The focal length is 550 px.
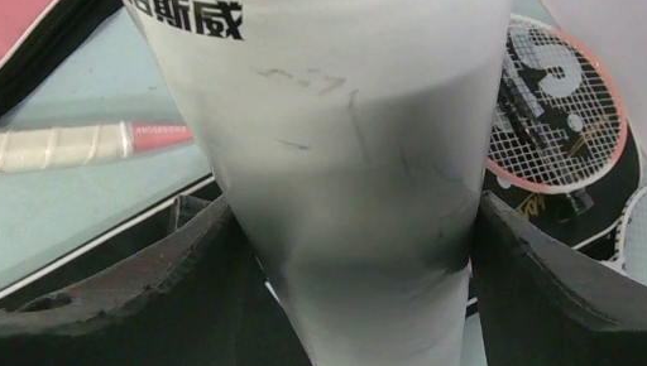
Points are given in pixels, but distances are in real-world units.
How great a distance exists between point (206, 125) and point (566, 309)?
62mm

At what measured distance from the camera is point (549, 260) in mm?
93

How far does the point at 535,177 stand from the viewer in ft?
1.608

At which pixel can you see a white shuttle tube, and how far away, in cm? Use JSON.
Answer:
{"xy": [329, 86], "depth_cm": 7.5}

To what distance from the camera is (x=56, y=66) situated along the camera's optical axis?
375 mm

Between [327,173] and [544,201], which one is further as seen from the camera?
[544,201]

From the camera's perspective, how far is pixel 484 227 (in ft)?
0.405

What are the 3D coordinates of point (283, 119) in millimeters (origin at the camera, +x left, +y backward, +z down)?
(6, -80, -9)

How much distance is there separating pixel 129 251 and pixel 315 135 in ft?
0.944

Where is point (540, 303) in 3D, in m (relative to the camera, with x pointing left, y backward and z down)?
(-0.036, -0.088, 0.020)

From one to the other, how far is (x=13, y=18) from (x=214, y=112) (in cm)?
34.1

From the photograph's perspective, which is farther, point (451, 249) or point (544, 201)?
point (544, 201)

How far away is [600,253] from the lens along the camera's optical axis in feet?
1.682

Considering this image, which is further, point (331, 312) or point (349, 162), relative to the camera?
point (331, 312)

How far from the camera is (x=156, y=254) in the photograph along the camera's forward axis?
0.341 ft

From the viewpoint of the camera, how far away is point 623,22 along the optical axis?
0.601m

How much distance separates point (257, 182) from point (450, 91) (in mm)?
37

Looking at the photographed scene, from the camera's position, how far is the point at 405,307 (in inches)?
5.00
